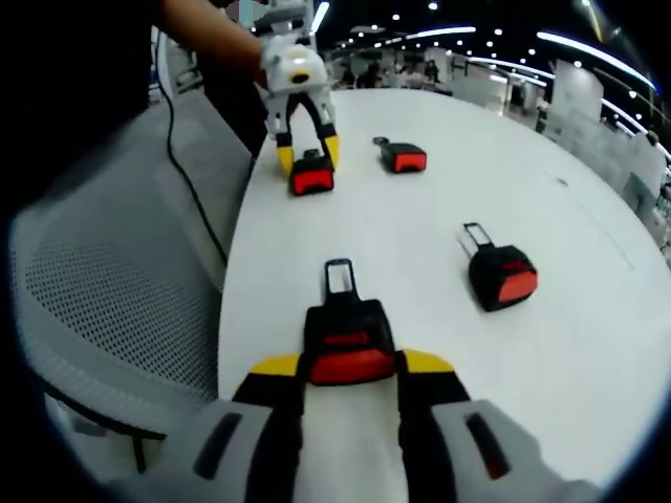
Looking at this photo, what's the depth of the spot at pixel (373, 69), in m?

About 3.782 metres.

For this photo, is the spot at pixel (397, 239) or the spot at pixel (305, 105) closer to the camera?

The spot at pixel (397, 239).

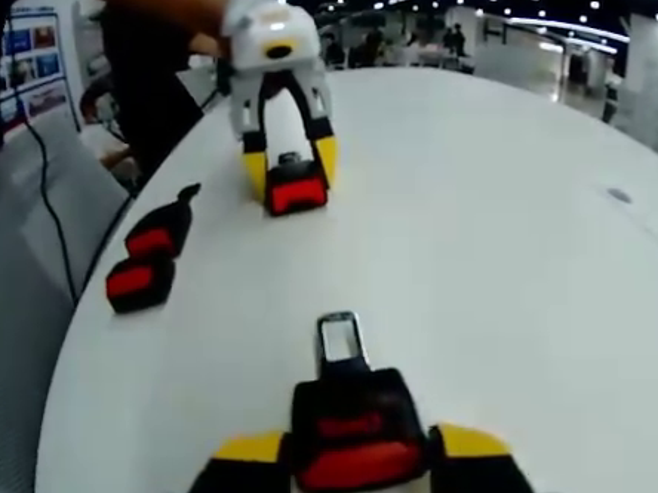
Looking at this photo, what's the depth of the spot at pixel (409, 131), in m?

About 0.452 metres.

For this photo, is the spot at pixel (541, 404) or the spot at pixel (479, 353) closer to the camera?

The spot at pixel (541, 404).

